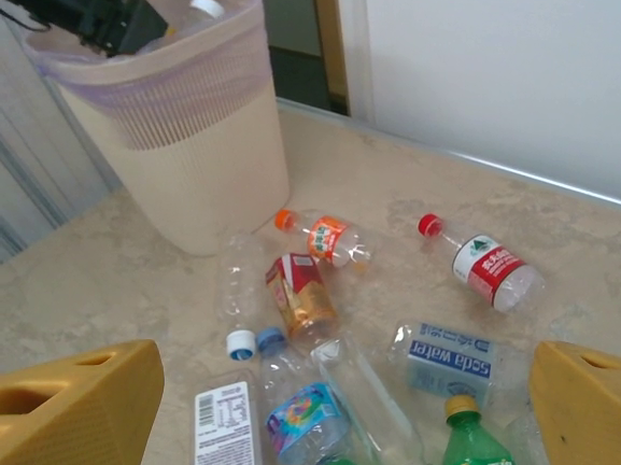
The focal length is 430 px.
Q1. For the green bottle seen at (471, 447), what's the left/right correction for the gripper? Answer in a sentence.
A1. Relative to the jaws, the side-to-side position of the green bottle seen at (471, 447) is 10.6 cm to the right.

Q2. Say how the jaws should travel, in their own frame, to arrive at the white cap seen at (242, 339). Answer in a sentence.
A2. Measured from the fingertips in the gripper frame, the white cap seen at (242, 339) lies 11.2 cm to the left, 26.3 cm down and 27.6 cm forward.

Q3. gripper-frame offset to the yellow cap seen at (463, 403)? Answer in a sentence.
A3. In the end effector's own frame, reaching the yellow cap seen at (463, 403) takes a move of 10.9 cm to the right, 26.5 cm down and 20.0 cm forward.

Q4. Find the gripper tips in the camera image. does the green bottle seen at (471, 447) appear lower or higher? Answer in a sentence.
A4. In the camera image, the green bottle seen at (471, 447) appears lower than the gripper tips.

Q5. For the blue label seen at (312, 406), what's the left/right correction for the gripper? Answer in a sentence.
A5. Relative to the jaws, the side-to-side position of the blue label seen at (312, 406) is 3.0 cm to the left.

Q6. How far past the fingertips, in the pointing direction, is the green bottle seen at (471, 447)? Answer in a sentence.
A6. The green bottle seen at (471, 447) lies ahead of the gripper tips, along the gripper axis, by 15.7 cm.

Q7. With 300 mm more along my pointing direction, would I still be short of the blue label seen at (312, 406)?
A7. no

